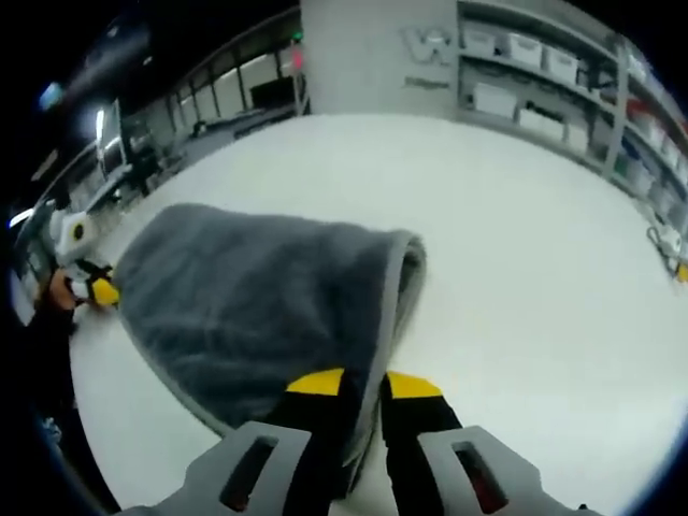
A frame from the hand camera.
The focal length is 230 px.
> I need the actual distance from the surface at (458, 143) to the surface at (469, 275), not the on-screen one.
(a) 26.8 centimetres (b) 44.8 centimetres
(b) 44.8 centimetres
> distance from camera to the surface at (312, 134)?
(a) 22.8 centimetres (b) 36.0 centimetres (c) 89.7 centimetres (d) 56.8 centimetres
(d) 56.8 centimetres
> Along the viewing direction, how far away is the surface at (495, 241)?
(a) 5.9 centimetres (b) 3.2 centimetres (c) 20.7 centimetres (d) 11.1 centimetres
(c) 20.7 centimetres
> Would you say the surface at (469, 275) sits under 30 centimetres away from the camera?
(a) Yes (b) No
(a) Yes
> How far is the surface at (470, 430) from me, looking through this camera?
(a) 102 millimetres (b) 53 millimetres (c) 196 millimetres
(b) 53 millimetres
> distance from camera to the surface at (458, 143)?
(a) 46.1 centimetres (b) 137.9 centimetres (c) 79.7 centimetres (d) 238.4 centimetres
(a) 46.1 centimetres
